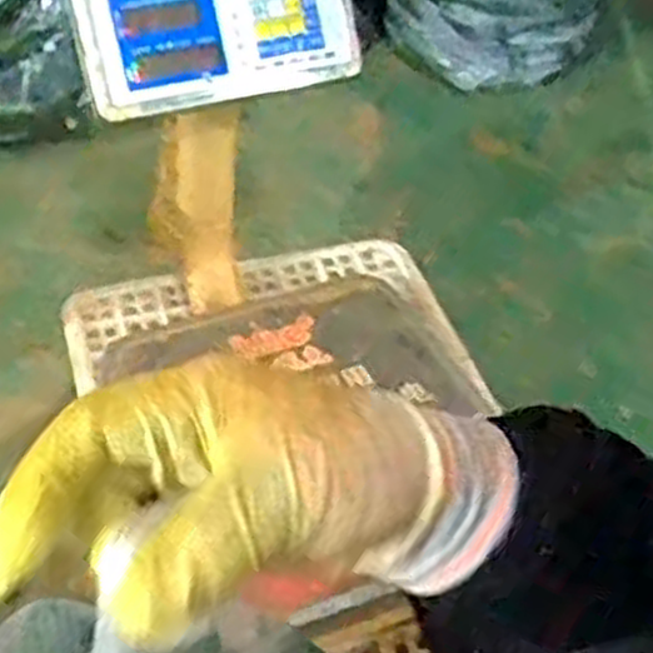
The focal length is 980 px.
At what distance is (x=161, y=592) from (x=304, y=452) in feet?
0.181

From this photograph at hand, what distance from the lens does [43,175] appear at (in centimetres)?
155.4

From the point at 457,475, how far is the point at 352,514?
0.046m

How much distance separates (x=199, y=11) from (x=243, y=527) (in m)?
0.648

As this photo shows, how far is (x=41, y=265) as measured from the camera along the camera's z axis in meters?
1.440

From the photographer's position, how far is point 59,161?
1546mm

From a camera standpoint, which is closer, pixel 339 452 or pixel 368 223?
pixel 339 452

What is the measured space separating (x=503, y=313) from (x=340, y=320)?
66.7 centimetres

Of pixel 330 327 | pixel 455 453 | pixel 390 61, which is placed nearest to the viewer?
pixel 455 453

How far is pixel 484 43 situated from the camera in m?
1.755

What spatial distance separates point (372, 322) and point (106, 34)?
35.0cm

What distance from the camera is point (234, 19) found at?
32.79 inches

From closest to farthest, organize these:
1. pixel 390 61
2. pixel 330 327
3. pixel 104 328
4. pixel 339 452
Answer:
1. pixel 339 452
2. pixel 330 327
3. pixel 104 328
4. pixel 390 61

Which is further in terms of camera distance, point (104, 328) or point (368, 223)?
point (368, 223)

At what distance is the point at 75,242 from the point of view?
145.8cm

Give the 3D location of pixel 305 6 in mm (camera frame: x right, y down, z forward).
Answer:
(-20, -271, 854)

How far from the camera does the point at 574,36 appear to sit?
184.9 cm

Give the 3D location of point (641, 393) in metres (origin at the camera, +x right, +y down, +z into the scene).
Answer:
(0.420, 0.093, 1.379)

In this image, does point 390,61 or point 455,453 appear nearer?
point 455,453

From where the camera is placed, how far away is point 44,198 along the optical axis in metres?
1.559

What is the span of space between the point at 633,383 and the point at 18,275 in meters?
0.902

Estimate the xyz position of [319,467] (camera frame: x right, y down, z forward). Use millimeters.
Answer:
(-2, 40, 275)

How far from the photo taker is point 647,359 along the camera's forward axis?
4.644 ft
